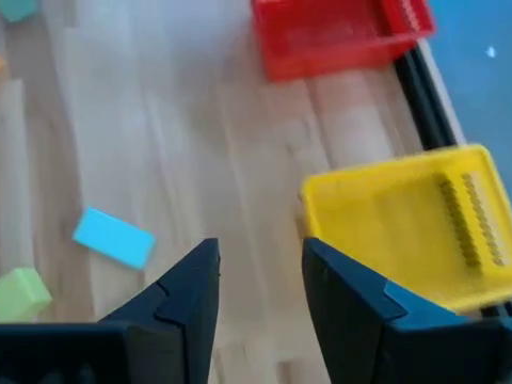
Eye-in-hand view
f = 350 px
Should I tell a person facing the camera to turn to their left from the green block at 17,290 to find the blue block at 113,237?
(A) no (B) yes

B

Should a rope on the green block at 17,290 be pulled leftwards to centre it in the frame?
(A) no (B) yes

A

